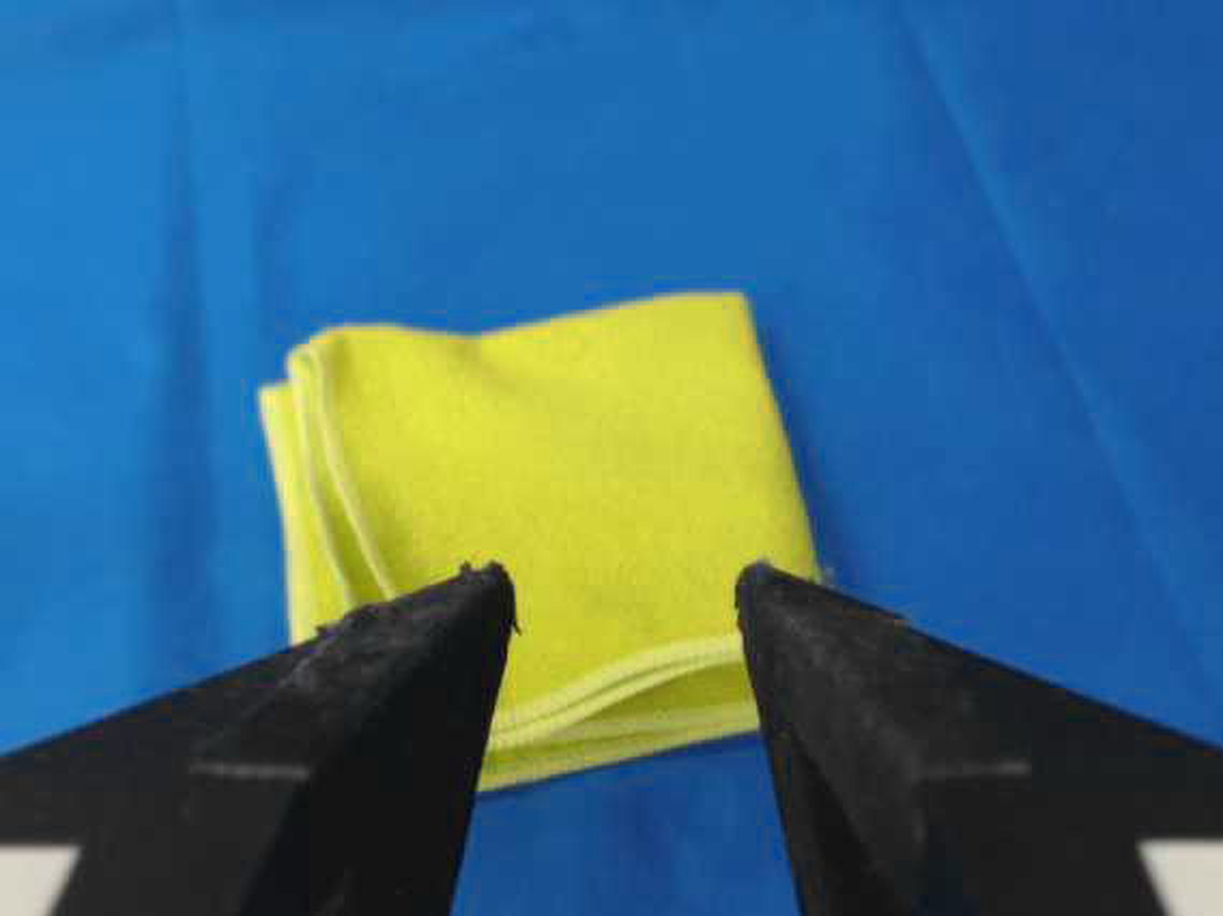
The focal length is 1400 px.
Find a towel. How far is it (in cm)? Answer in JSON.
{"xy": [547, 506], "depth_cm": 40.3}
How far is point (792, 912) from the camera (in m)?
0.353
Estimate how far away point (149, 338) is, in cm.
46.5
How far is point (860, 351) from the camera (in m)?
0.460
